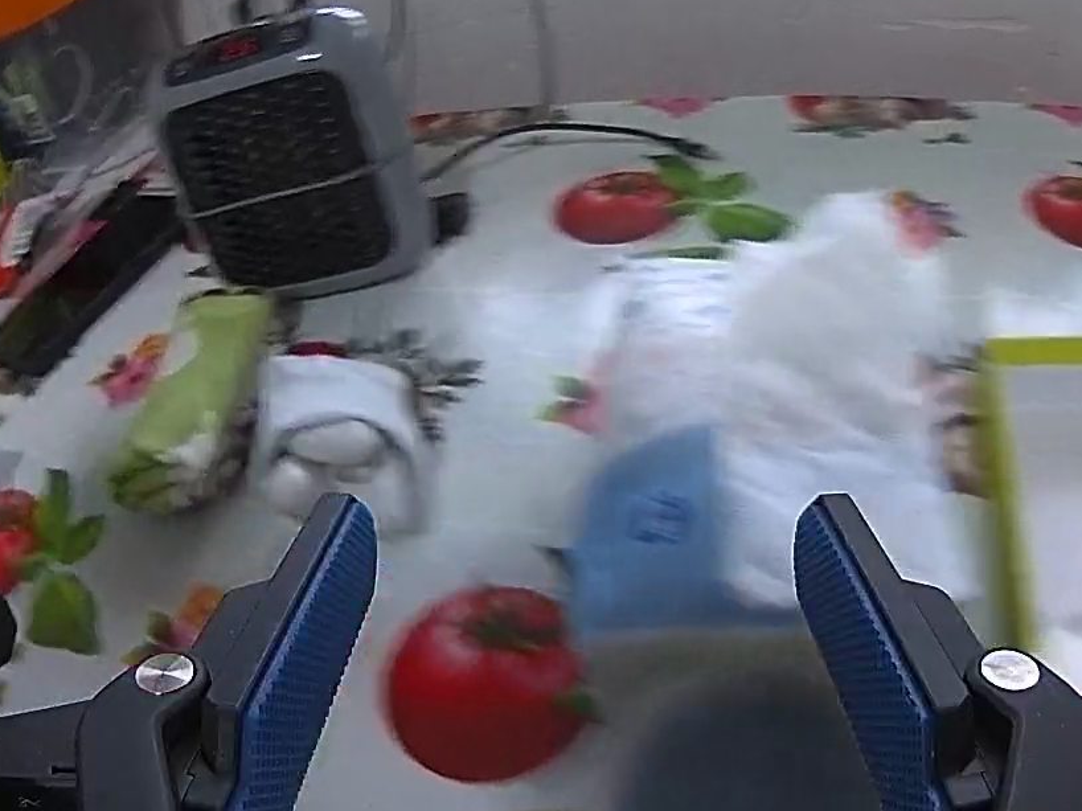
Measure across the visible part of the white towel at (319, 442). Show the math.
True size ≈ 5.9 cm
Edges: (257, 438), (429, 450)
Apparent size = √((429 - 257)² + (450 - 438)²) = 172 px
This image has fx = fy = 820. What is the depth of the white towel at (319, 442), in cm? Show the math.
Depth = focal length × true size / apparent size = 820 × 5.9 / 172 = 28.1 cm
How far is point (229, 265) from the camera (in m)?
0.364
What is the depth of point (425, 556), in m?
0.263
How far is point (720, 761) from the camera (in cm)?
14.5
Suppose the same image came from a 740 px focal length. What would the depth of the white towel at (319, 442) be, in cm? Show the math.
Depth = focal length × true size / apparent size = 740 × 5.9 / 172 = 25.4 cm
